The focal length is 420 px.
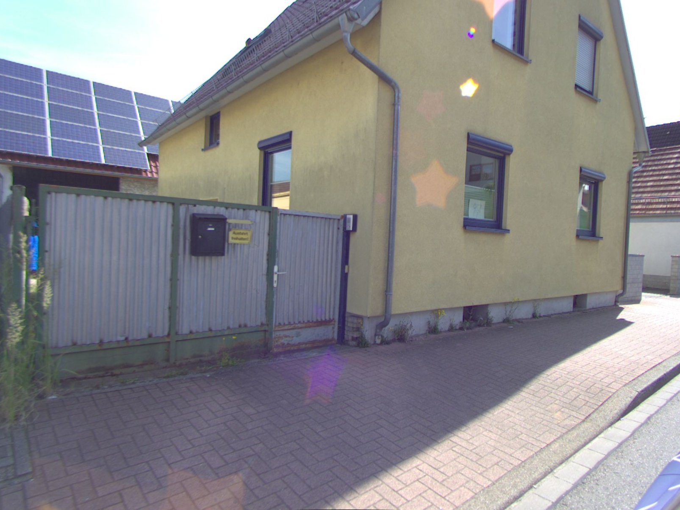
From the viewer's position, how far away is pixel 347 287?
4924 millimetres

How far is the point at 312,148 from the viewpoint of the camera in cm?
507

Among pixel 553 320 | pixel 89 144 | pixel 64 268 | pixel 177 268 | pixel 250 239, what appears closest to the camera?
pixel 64 268

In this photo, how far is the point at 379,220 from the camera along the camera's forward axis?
5.25 metres

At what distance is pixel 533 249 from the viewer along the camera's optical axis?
7433 mm

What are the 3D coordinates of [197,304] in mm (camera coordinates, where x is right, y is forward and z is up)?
(-1433, 4298, -485)

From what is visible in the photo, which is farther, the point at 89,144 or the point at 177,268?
the point at 89,144

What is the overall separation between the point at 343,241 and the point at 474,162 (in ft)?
9.97

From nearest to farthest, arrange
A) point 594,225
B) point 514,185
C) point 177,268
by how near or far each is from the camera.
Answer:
point 177,268
point 514,185
point 594,225

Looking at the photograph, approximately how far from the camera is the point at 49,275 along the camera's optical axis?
11.5ft

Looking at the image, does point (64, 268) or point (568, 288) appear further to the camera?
point (568, 288)

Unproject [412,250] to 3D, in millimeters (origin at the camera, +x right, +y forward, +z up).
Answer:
(962, 5594, 59)

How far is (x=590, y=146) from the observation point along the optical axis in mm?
8497

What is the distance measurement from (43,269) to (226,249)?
1573 millimetres

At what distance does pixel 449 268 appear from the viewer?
607 centimetres

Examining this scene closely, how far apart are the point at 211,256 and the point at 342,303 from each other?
61.2 inches

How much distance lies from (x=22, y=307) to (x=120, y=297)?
70cm

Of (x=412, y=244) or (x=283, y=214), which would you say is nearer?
(x=283, y=214)

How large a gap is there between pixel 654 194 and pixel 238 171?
55.6 ft

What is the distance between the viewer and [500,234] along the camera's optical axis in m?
6.80

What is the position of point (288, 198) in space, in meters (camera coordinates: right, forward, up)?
(-0.66, 5.45, 0.71)

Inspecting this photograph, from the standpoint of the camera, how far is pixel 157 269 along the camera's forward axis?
4.02 m

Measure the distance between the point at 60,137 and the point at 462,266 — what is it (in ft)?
53.1
